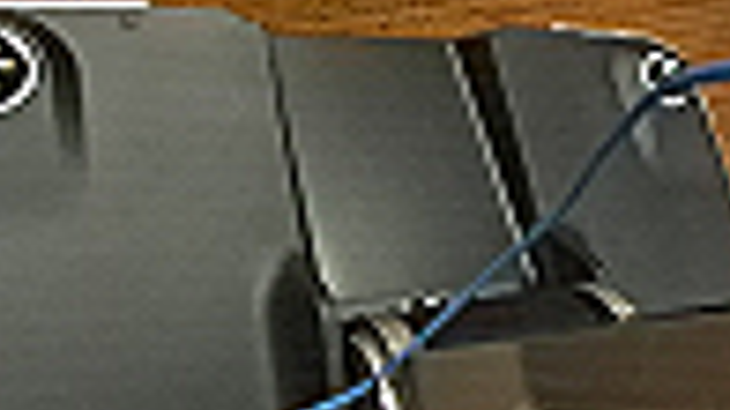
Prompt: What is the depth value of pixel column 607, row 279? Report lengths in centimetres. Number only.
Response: 53.2

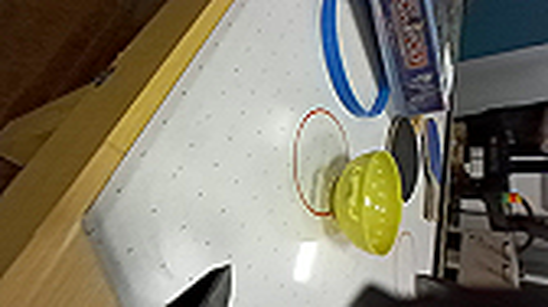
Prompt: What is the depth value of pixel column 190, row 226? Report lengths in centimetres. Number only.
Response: 20.6

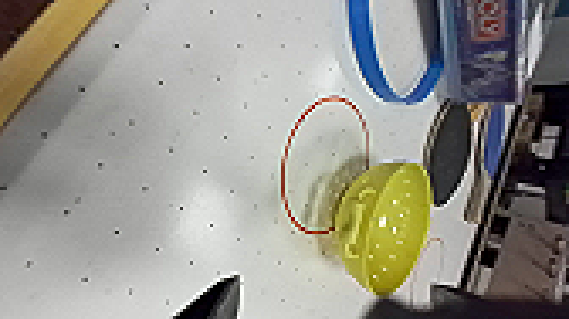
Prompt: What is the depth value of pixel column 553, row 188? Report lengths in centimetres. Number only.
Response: 151.7

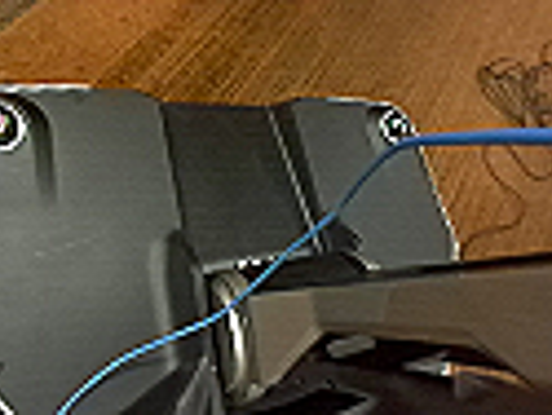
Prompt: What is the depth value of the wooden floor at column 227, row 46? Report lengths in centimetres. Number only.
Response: 88.0

